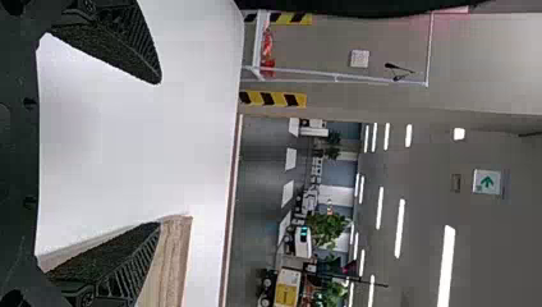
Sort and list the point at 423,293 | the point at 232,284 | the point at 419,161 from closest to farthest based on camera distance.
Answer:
the point at 232,284 → the point at 423,293 → the point at 419,161

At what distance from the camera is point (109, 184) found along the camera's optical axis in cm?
26.1

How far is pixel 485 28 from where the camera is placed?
1.885 meters

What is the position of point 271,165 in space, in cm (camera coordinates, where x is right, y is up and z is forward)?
(0.8, -24.7, 516.3)

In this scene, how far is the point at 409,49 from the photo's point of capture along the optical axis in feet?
6.470

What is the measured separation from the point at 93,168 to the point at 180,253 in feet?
0.651

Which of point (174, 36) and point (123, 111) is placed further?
point (174, 36)

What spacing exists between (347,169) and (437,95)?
11929mm

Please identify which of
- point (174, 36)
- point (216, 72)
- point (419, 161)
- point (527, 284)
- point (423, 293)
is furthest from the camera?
point (419, 161)

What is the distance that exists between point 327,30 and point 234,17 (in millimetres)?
1792

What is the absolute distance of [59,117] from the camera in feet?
0.677

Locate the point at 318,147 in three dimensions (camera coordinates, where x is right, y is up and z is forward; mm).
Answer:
(2386, 231, 13875)

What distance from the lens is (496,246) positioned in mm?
2722

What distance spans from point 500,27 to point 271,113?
1.800 meters

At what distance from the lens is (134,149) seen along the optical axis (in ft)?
0.956

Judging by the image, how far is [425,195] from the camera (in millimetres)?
4849

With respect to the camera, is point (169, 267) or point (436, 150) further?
point (436, 150)

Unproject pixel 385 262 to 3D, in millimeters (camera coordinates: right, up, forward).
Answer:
(2967, -2872, 7149)

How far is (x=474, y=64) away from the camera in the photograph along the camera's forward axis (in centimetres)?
188.1

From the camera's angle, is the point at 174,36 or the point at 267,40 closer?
the point at 174,36

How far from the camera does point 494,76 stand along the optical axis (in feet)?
6.072

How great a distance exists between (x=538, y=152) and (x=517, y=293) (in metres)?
1.242

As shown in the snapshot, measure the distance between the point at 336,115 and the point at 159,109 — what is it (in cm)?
231.4
